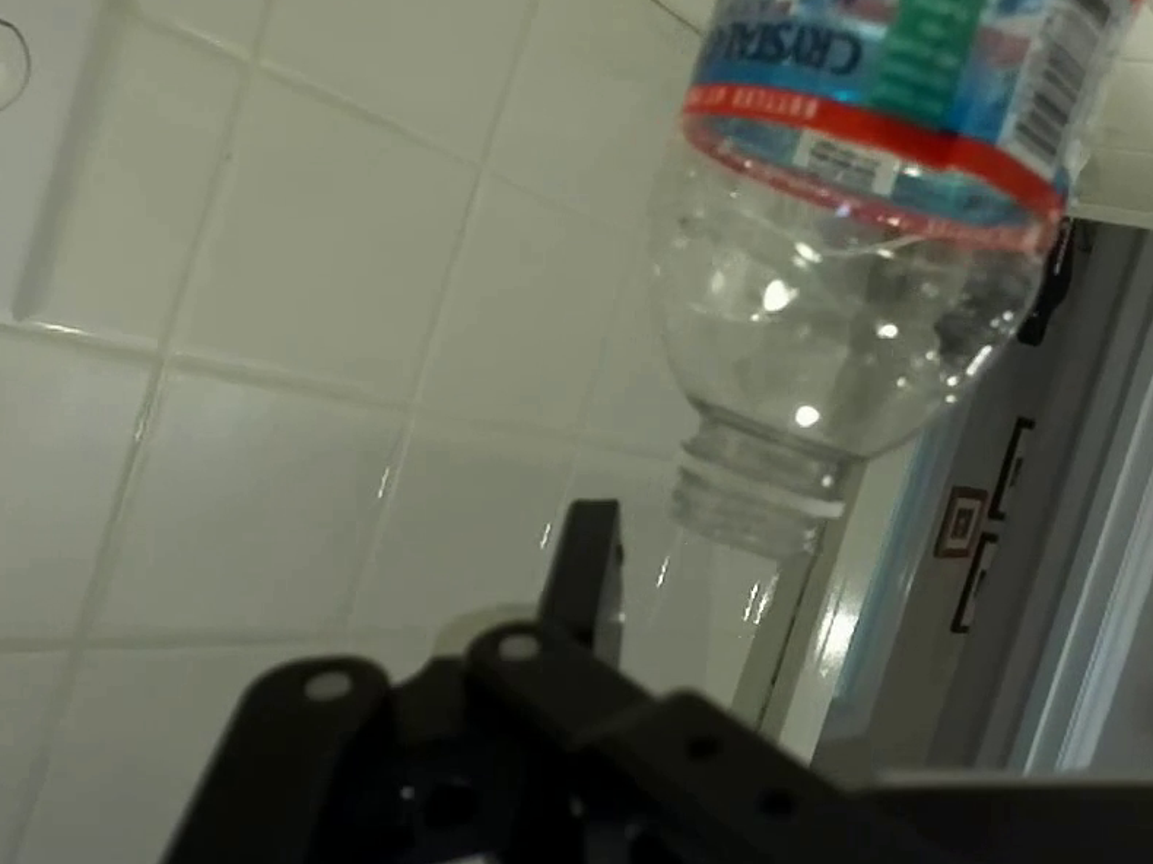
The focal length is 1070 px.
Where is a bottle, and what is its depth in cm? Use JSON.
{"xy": [930, 0], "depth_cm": 14.3}
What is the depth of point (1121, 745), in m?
1.400
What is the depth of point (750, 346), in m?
0.160
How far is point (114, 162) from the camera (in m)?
0.362
